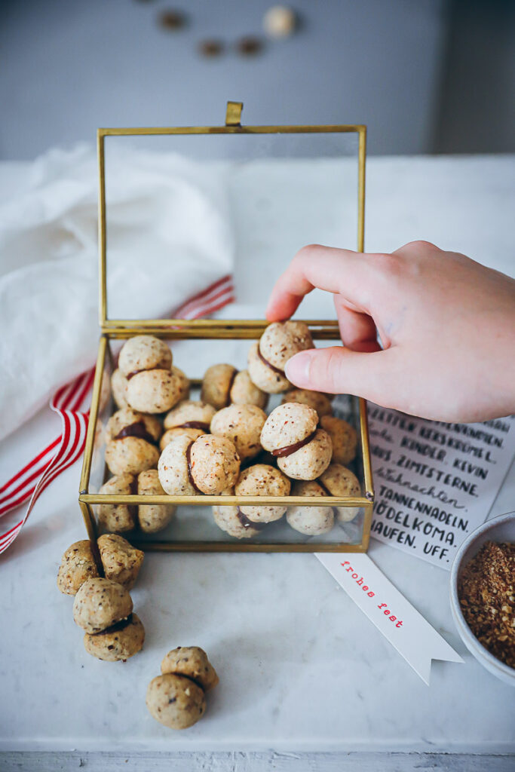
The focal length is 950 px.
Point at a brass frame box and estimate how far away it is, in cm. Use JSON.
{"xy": [218, 333], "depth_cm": 45.7}
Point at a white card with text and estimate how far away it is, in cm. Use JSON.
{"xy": [389, 611], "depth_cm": 40.6}
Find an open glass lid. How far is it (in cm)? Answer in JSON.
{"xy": [221, 215], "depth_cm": 54.3}
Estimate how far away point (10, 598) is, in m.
0.41
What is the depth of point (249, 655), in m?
0.40
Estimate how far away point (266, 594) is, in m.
0.41
